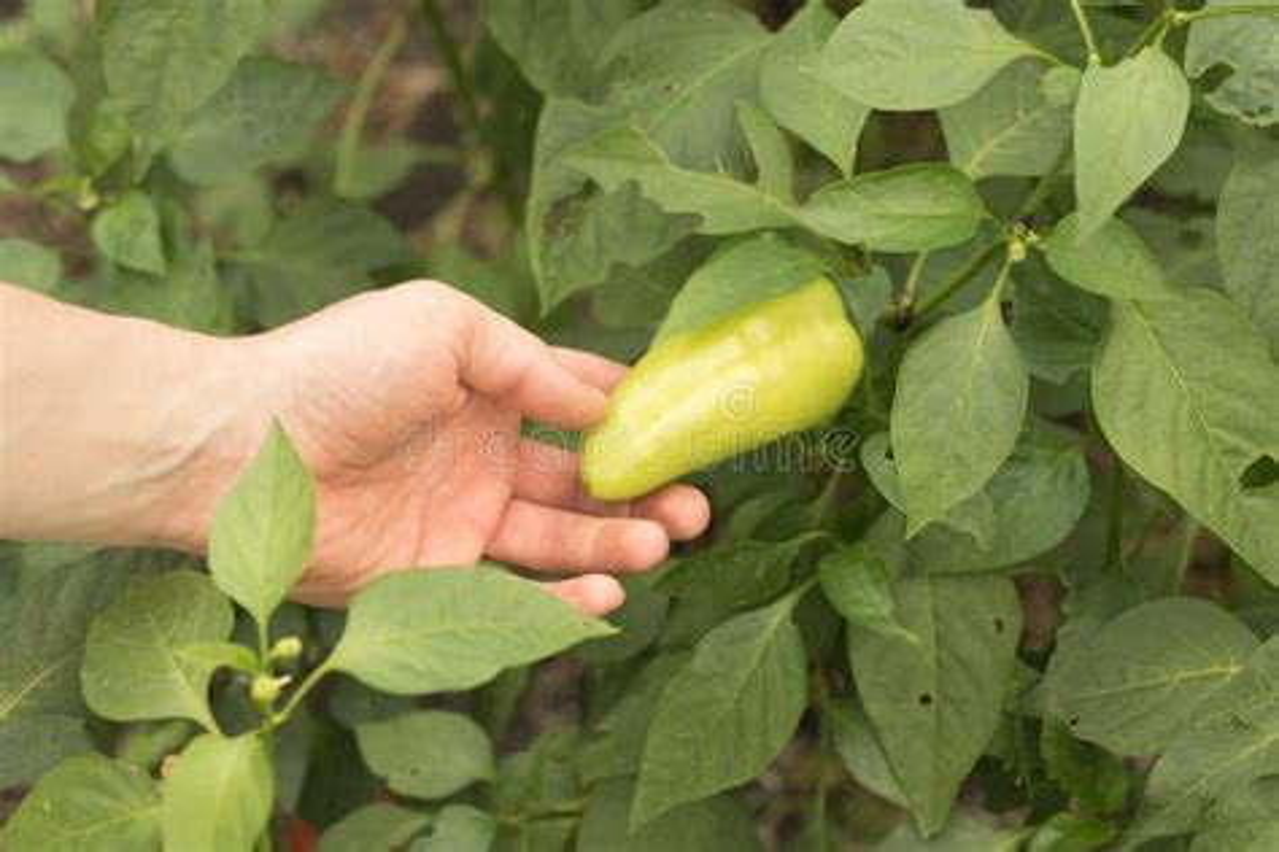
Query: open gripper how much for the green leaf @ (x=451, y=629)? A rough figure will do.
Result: I'd say 31 millimetres.
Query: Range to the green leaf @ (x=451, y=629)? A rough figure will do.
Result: Its depth is about 651 millimetres.
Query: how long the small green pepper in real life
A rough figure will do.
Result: Roughly 89 millimetres at its longest.
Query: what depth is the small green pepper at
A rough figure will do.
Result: That's 747 millimetres.
